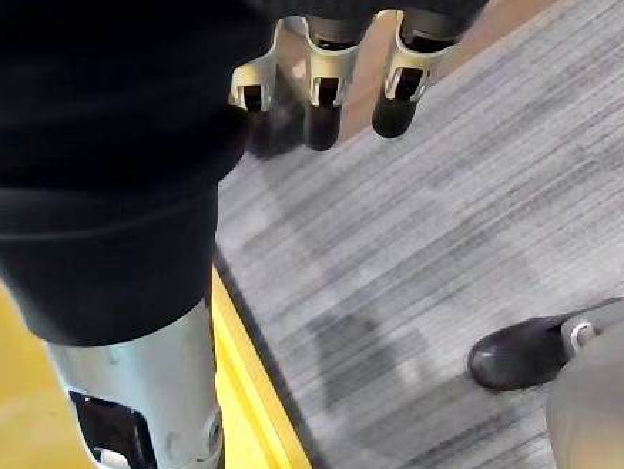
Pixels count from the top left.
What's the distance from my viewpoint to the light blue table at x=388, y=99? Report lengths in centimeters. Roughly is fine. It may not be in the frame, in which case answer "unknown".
unknown
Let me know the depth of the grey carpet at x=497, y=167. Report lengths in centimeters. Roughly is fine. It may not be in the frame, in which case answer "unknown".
Maybe 60 cm.
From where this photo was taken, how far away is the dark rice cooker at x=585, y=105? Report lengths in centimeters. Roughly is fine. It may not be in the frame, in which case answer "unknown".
unknown
